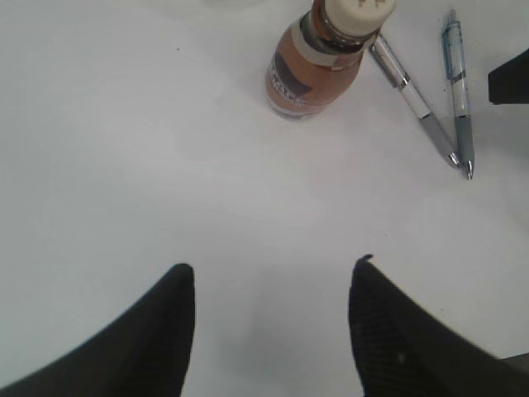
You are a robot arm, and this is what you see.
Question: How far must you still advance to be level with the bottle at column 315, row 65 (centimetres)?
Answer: 15.1 centimetres more.

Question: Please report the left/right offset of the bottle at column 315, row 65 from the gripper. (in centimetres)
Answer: Something like 2.6 centimetres to the right.

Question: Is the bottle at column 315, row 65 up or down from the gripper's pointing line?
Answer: You'd move up.

